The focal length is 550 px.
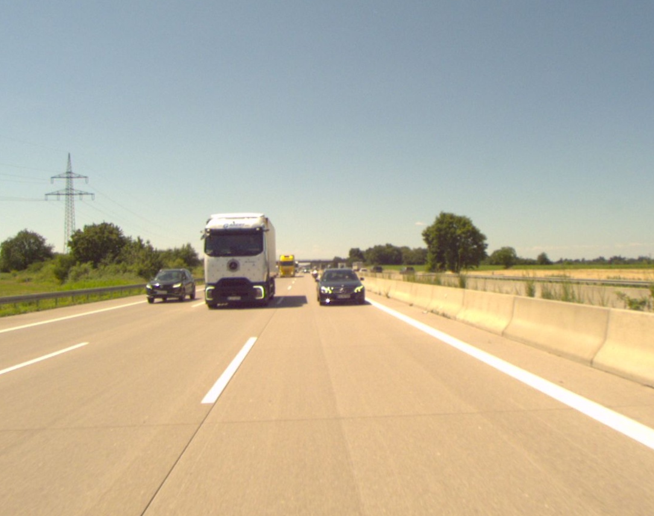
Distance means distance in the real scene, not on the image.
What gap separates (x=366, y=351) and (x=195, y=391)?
4052 millimetres

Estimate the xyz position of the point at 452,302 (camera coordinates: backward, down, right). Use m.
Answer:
(-15.84, 1.29, 3.56)

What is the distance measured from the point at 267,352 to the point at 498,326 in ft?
16.4

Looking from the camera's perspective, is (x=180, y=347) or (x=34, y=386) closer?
(x=34, y=386)

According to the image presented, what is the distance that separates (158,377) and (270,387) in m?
2.11

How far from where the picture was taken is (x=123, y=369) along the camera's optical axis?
9.33 m

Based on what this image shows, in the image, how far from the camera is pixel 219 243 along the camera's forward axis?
2302 cm

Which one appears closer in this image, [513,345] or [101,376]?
[101,376]

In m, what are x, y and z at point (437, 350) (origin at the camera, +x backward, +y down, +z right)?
(-10.42, 1.76, 2.08)

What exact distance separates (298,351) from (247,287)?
11186mm

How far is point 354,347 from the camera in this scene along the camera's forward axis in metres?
11.0

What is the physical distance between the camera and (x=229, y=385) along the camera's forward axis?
25.4 ft

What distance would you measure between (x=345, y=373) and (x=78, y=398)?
3.81m

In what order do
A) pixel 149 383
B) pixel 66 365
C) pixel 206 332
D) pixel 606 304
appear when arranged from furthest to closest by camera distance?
pixel 206 332 > pixel 606 304 > pixel 66 365 > pixel 149 383

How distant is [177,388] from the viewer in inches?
302

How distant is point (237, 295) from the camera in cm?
2157

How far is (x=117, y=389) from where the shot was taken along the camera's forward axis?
7742 mm

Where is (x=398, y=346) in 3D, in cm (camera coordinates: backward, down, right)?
(-1103, 179, 140)

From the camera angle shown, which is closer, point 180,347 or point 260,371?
point 260,371

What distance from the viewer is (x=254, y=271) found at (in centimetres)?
2161

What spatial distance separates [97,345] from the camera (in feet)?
41.1

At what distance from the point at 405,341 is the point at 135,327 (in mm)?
8647

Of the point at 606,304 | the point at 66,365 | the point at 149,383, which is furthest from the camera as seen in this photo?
the point at 606,304
